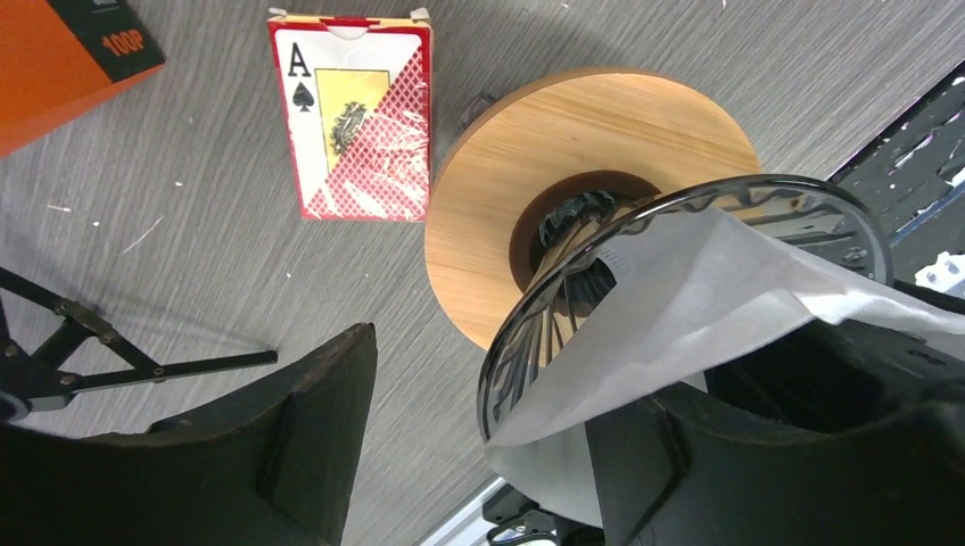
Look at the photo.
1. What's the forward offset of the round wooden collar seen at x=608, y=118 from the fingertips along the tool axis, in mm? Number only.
50
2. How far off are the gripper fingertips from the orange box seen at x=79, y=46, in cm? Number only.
17
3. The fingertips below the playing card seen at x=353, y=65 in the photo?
yes
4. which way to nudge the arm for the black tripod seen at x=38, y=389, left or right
left
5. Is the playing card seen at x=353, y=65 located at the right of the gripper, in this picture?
no
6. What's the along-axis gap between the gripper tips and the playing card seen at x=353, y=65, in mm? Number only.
118
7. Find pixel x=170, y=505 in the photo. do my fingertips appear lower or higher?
higher
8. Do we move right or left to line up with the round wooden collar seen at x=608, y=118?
right
